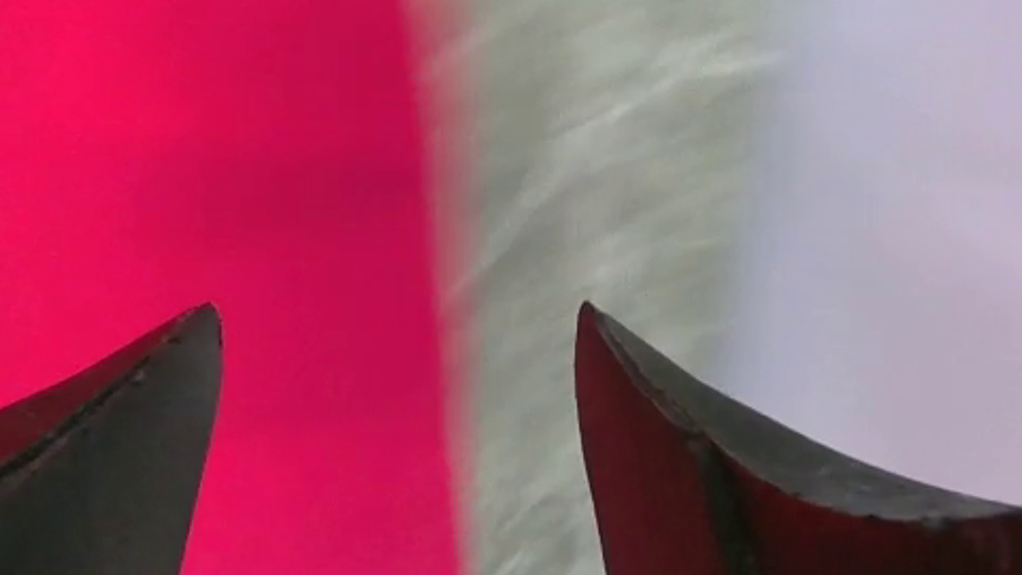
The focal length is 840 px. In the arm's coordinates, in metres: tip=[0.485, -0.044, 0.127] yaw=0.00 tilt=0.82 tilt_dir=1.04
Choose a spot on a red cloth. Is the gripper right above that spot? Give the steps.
Red cloth: pixel (69, 47)
Where the gripper would land: (231, 226)
Offset right in the picture ≈ -0.041 m
Offset up in the picture ≈ 0.050 m
Picture right, in the arm's axes = (cos(yaw), sin(yaw)) = (cos(0.00), sin(0.00)) = (1.000, 0.000)
Picture up, in the arm's axes = (-sin(yaw), cos(yaw)) = (0.000, 1.000)
Move = offset right × picture right + offset up × picture up = -0.041 × (1.000, 0.000) + 0.050 × (0.000, 1.000) = (-0.041, 0.050) m
New position = tip + move = (0.485, -0.044) + (-0.041, 0.050) = (0.444, 0.006) m
Length of the move = √((-0.041)² + 0.050²) = 0.065 m
Lined up (within 0.02 m)? 0.065 ≥ 0.02, so no
